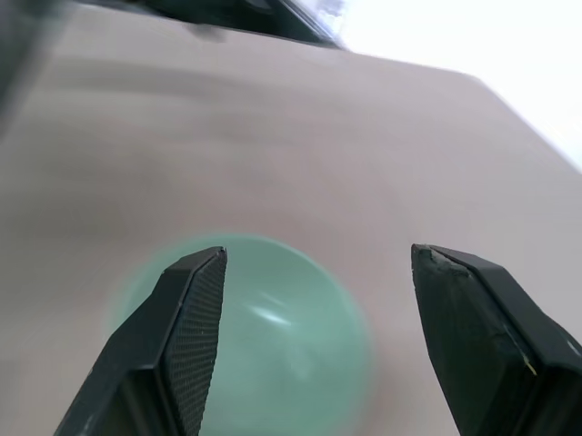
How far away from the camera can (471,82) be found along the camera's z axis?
78.0 centimetres

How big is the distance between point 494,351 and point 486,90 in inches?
34.12

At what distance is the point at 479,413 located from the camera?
0.219 feet

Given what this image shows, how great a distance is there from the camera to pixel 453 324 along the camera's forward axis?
7.7 cm

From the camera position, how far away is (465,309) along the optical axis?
0.072 metres

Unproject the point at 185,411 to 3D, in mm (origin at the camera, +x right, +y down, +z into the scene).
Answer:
(-19, 36, 66)

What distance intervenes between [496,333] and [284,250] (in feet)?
0.726

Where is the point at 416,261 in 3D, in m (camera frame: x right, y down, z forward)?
(0.036, 0.012, 0.100)

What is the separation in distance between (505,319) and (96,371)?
0.071 m

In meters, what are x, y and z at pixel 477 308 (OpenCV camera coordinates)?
(0.036, 0.017, 0.068)

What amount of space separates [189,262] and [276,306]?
0.186 metres

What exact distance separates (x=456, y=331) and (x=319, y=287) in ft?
0.638

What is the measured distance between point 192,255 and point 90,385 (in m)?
0.038

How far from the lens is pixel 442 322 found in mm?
82

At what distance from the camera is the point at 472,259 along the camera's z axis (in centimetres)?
8.1

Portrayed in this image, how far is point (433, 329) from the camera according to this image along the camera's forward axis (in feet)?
0.287

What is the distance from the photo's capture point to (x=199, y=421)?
0.074m

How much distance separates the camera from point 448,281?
0.080 m
